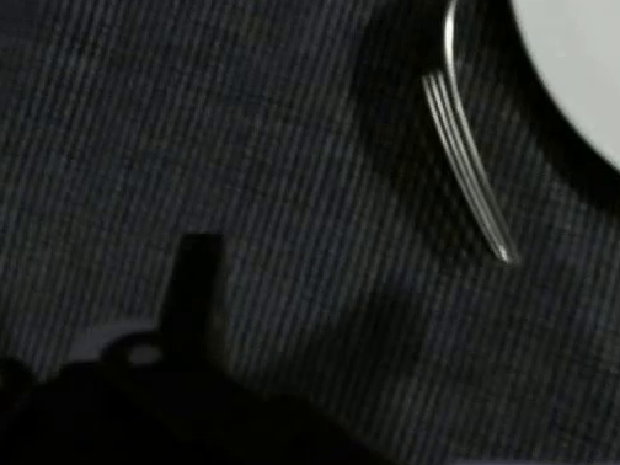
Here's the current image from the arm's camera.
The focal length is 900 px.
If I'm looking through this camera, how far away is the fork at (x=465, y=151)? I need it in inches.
~9 inches
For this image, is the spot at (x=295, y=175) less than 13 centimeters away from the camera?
no
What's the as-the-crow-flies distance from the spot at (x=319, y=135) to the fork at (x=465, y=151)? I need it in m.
~0.04 meters
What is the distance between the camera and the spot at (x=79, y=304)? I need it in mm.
~244 millimeters
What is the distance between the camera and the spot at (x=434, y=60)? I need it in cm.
~22 centimeters
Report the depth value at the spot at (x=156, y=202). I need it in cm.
~24 centimeters
